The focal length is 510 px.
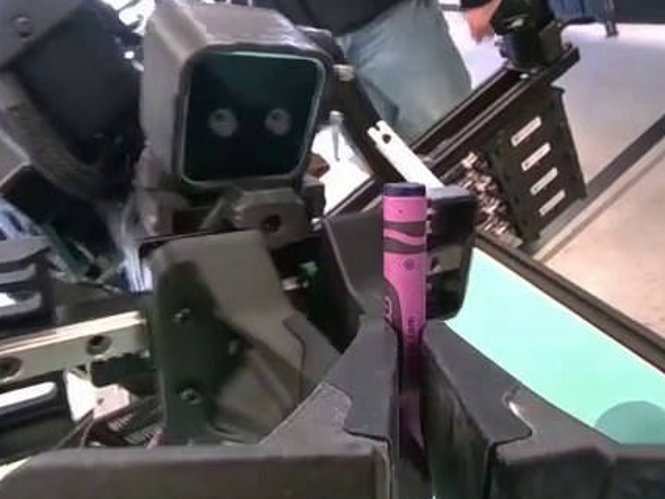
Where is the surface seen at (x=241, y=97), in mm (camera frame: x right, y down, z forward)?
(-26, -44, 151)

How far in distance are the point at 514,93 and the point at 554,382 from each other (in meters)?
0.35

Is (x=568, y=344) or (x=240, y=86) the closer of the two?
(x=240, y=86)

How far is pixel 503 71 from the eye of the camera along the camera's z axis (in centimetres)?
60.9

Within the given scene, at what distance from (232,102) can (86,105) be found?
6.5cm

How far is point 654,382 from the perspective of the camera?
0.35 metres

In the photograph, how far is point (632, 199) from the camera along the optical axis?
147.2 centimetres

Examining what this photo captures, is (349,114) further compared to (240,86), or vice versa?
(349,114)

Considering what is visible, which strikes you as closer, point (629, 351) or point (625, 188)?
point (629, 351)

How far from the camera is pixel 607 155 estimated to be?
1666mm

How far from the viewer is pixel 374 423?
0.206ft

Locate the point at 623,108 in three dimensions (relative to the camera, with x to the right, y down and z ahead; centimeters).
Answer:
(107.4, -52.0, 180.5)

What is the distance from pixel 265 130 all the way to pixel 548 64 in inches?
20.42

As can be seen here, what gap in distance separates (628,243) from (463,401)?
1.53 m

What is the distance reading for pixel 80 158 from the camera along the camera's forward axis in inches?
7.32

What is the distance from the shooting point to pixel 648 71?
188.4 centimetres

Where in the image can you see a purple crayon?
(402, 283)

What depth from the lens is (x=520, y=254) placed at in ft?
1.63
